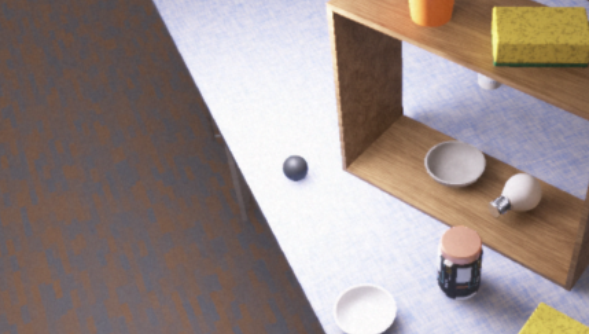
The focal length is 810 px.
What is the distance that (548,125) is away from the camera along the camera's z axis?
134.3 centimetres

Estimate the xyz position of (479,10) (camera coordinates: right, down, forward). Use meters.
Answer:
(0.241, -0.204, 1.047)

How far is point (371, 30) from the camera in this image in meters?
1.192

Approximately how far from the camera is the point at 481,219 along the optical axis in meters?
1.210

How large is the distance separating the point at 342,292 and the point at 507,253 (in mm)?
248

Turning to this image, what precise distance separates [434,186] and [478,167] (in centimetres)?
7.7

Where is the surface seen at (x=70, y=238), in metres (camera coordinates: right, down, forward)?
(-0.620, 0.199, 2.344)

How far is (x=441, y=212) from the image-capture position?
122.8 cm

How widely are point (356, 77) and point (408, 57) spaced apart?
321 mm

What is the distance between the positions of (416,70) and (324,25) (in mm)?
227

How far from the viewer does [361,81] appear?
1.233 meters

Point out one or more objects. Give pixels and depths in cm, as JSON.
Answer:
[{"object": "ball", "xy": [295, 168], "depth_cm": 128.7}, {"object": "jar", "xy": [459, 263], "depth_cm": 106.3}]

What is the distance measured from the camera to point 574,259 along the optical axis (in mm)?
1062

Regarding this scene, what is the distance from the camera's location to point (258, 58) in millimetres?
1546

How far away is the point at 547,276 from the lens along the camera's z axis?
1128mm
